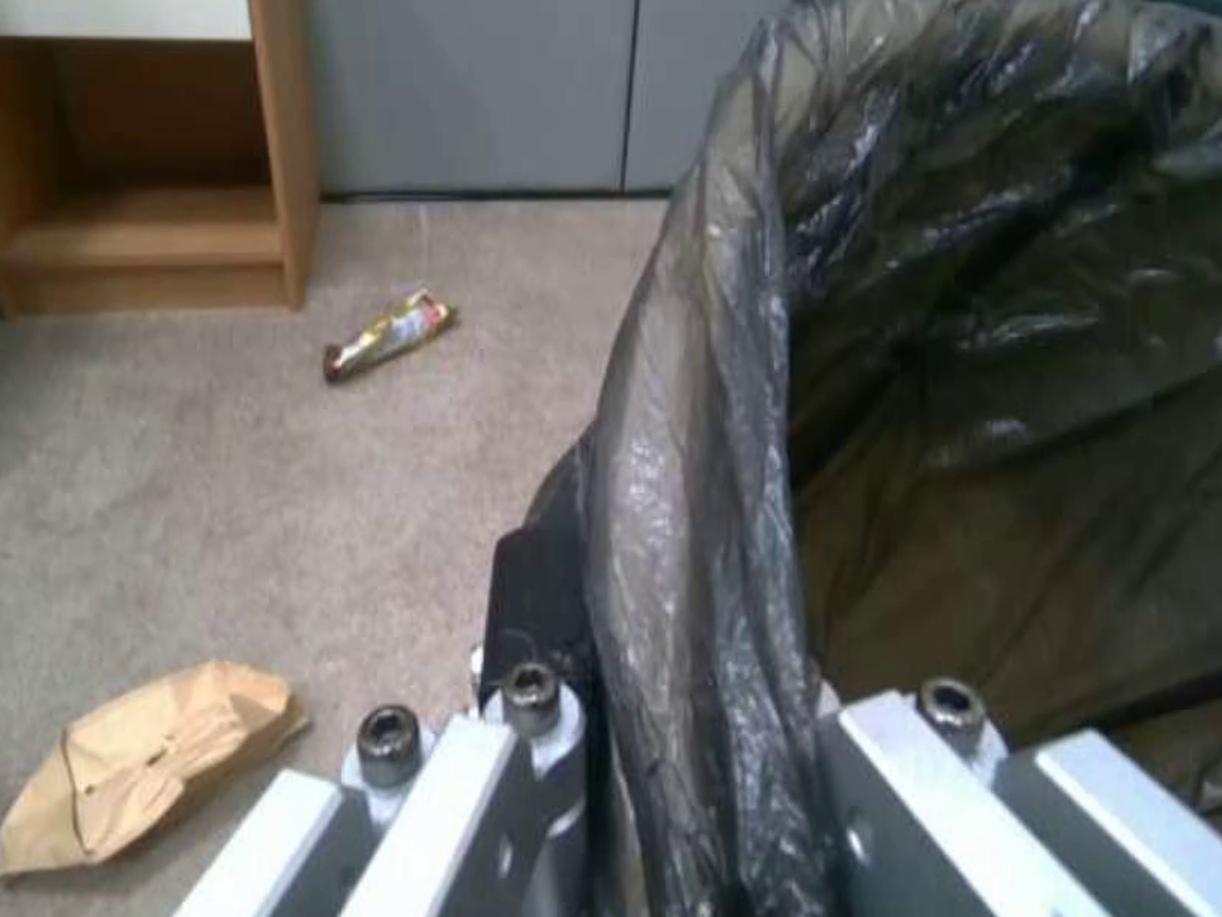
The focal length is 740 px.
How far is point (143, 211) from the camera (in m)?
1.033
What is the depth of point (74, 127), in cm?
108.5
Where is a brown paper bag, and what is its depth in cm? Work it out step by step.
Pixel: (154, 749)
Endpoints: (94, 712), (162, 818)
Span in the image = sqrt((162 - 94)**2 + (818 - 712)**2) = 126 px
Physical span ~ 8.5 cm
Depth = focal length * physical span / span in the image = 740 * 8.5 / 126 = 49.9 cm
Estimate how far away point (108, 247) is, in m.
0.962
